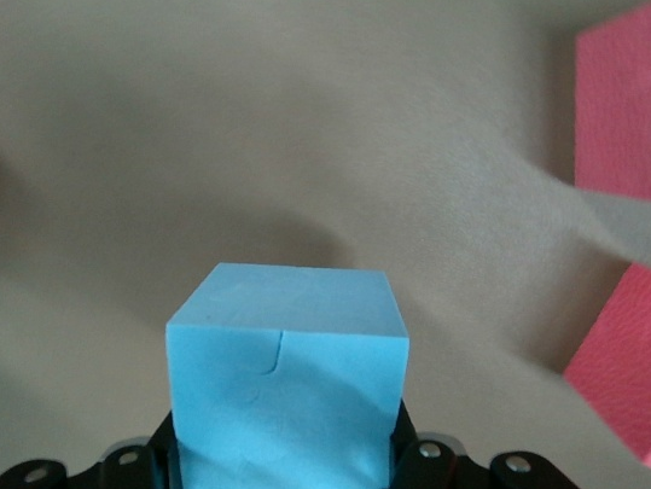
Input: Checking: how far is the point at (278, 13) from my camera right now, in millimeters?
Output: The depth of the point at (278, 13) is 184 mm.
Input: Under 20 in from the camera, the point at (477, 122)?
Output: yes
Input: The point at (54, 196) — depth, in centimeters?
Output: The distance between the lens and the point at (54, 196) is 20 cm.
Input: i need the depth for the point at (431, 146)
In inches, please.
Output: The point at (431, 146) has a depth from the camera of 8 in.
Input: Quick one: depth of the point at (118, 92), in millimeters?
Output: The point at (118, 92) has a depth from the camera of 192 mm.
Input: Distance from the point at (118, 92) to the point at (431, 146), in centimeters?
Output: A straight line from the point at (431, 146) to the point at (118, 92) would be 13 cm long.
